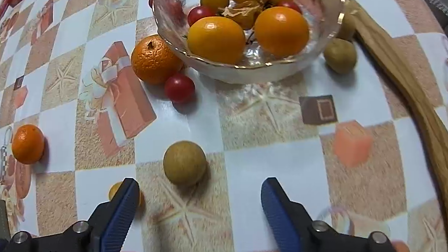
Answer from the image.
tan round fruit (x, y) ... (185,163)
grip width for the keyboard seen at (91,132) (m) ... not in view
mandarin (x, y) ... (156,61)
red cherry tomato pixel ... (180,88)
